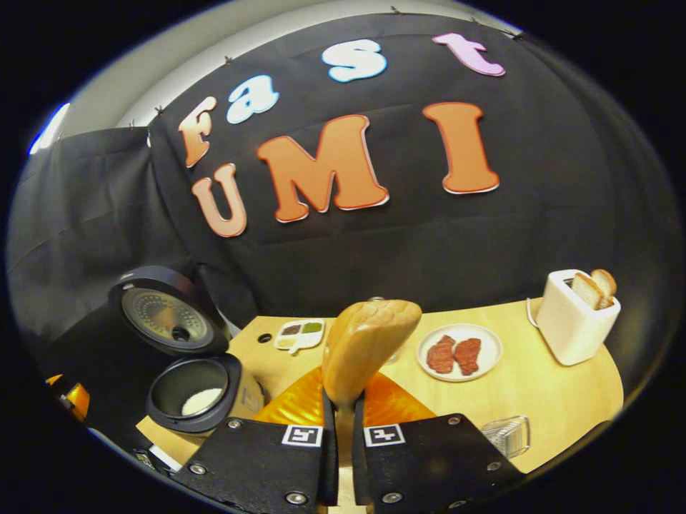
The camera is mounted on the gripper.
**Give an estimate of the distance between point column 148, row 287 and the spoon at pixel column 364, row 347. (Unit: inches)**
~14.1in

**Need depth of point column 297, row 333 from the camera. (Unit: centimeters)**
~66.7cm

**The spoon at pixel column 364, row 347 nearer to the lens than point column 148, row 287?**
yes

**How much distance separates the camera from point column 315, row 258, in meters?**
~0.734m

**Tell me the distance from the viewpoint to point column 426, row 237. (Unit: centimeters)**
~60.1cm

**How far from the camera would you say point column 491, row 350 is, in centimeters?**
~39.6cm

